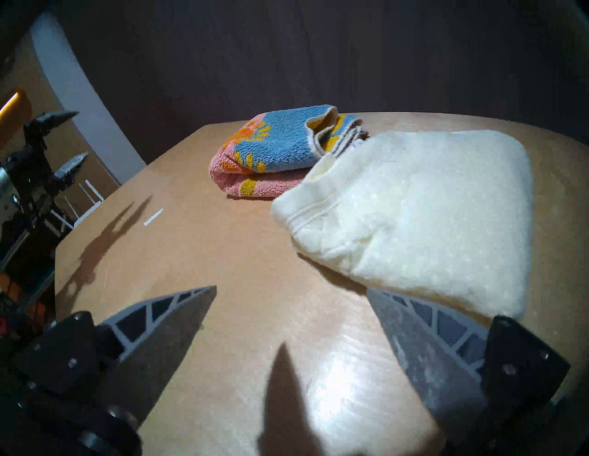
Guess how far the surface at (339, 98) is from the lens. 95.4 cm
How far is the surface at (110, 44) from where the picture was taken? 141.2 cm
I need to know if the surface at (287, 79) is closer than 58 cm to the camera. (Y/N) N
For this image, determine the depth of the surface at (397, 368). 12.7 cm
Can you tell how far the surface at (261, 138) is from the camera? 29.8 cm
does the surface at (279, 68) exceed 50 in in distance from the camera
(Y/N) N
